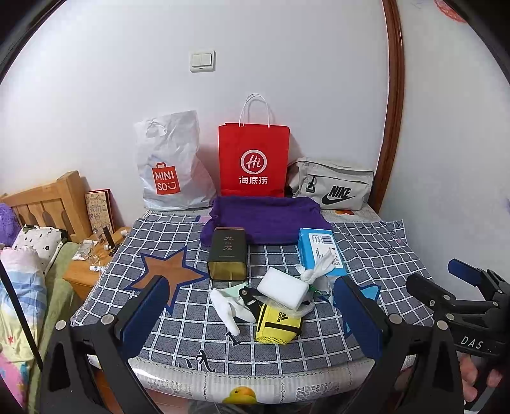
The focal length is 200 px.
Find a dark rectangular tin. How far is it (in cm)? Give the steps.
Pixel: (227, 255)
Edges: (208, 254), (247, 254)
Span in pixels = 247 − 208 = 39 px
True span ≈ 7.9 cm
Distance = focal length × true span ÷ span in pixels = 200 × 7.9 ÷ 39 = 40.5 cm
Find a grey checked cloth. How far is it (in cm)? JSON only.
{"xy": [178, 325], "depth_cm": 31.0}
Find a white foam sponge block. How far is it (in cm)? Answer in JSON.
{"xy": [283, 288], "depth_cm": 32.1}
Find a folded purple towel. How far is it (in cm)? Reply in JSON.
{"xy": [266, 218], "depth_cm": 62.3}
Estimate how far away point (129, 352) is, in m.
0.06
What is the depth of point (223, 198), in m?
0.66
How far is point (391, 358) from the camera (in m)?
0.04
